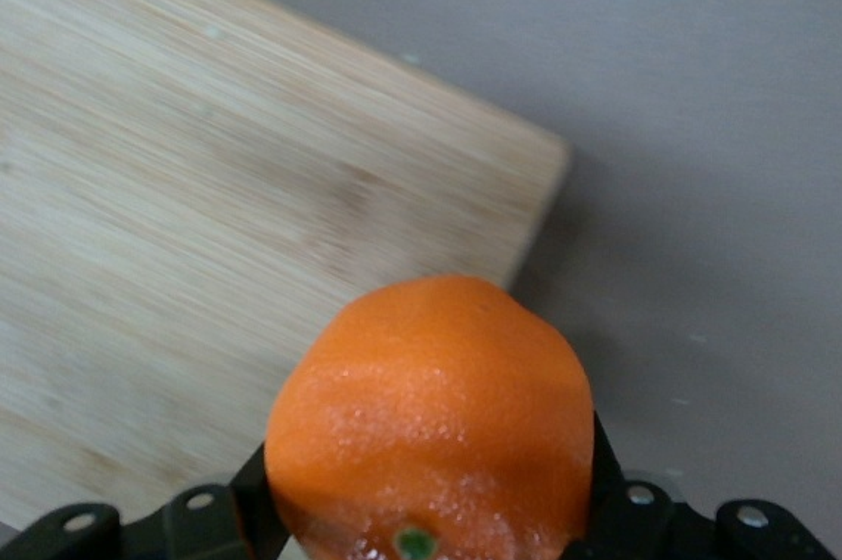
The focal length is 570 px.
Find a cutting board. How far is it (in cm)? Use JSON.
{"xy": [221, 170], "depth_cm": 18.6}
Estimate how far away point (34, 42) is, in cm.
18.3
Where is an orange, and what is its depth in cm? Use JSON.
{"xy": [431, 432], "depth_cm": 11.2}
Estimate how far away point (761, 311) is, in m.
0.19
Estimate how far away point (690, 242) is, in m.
0.19
